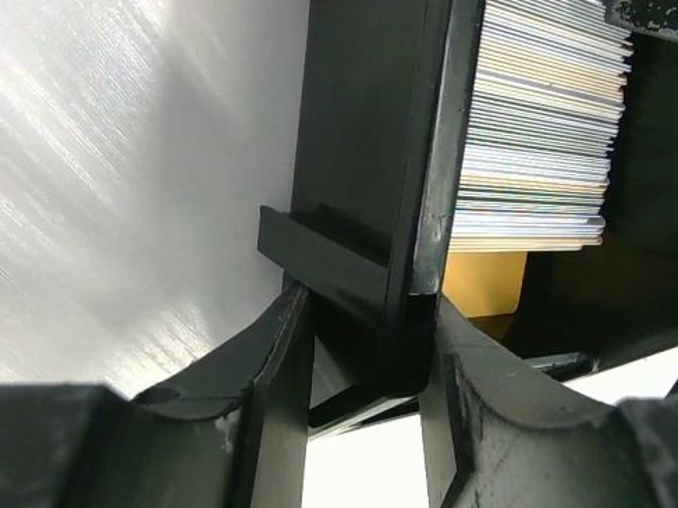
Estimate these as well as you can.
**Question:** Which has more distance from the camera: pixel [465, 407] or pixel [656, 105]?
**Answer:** pixel [656, 105]

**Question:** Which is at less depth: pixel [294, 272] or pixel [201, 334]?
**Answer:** pixel [294, 272]

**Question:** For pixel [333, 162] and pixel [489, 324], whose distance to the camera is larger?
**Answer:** pixel [489, 324]

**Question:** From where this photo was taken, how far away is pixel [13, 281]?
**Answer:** roughly 13.3 centimeters

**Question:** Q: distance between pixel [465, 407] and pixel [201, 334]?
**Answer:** roughly 10.2 centimeters

